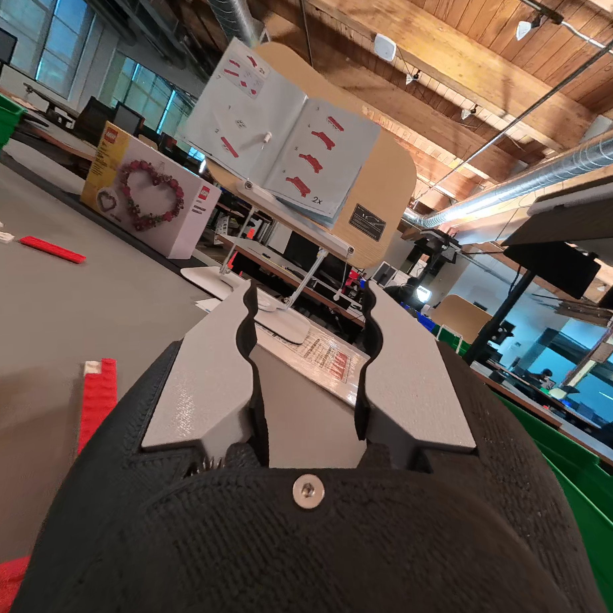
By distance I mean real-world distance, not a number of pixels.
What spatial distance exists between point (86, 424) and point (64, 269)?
0.200m

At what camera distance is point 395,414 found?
68 millimetres

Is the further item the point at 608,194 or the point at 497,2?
the point at 497,2

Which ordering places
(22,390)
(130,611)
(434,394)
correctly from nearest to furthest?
(130,611) < (434,394) < (22,390)

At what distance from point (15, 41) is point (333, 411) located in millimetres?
5164

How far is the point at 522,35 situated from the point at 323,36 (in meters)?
2.730

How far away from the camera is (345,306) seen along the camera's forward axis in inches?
67.08

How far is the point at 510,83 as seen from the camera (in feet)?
8.715

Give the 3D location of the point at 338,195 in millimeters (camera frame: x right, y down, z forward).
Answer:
(48, -162, 390)

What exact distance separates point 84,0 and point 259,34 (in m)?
4.457

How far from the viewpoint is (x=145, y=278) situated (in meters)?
0.344

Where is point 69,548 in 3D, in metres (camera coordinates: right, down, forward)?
(-0.041, 0.042, 0.047)

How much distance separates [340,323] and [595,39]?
122.06 inches

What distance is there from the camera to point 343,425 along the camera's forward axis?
0.936 ft

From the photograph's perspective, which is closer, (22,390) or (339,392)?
(22,390)

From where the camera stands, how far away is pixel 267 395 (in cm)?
26.2

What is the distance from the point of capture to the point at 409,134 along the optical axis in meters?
4.765

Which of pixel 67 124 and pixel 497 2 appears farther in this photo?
pixel 67 124

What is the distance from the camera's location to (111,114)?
10.445ft

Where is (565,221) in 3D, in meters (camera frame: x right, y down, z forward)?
(0.376, -0.124, 0.381)

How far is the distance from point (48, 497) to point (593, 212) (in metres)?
0.577

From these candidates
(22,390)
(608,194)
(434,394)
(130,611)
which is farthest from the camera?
(608,194)

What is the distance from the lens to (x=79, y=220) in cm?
39.5
